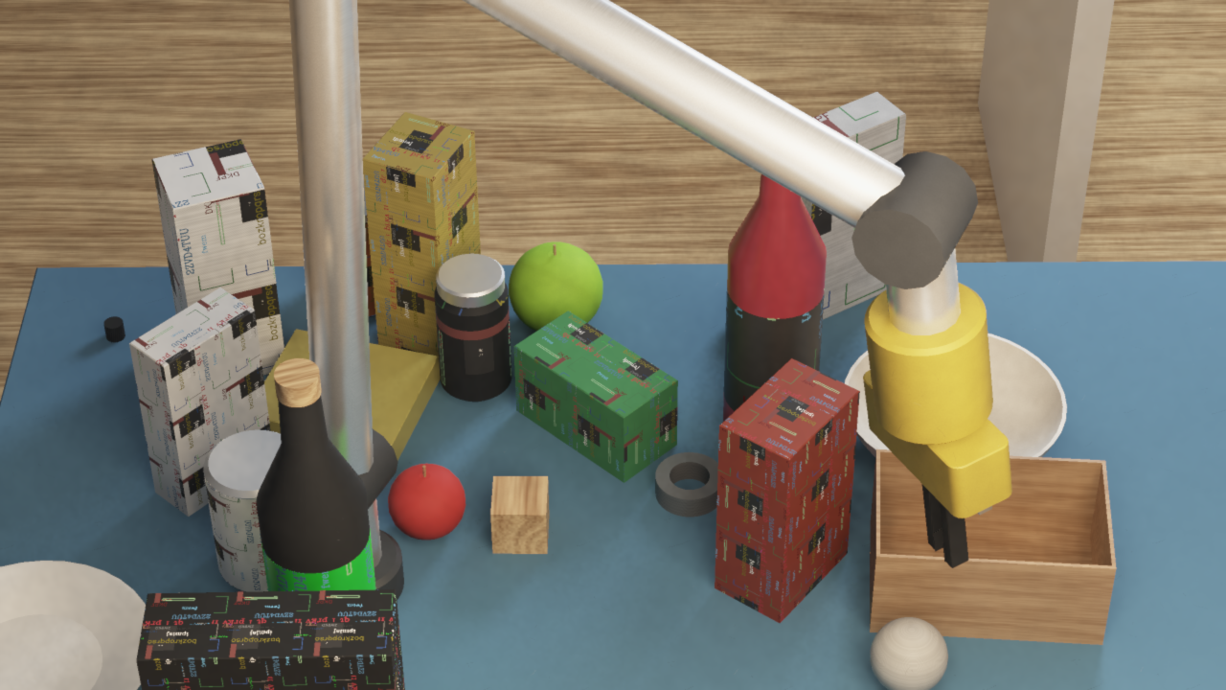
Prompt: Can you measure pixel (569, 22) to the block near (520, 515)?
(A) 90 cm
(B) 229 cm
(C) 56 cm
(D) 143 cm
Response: C

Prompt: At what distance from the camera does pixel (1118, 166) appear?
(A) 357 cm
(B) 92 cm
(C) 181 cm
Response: A

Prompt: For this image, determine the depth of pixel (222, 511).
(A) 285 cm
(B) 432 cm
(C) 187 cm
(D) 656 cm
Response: C

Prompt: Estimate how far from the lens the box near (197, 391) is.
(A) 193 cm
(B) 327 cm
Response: A

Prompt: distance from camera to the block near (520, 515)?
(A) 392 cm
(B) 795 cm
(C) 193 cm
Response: C

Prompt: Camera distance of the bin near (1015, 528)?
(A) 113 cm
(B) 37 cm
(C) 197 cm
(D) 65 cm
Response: C

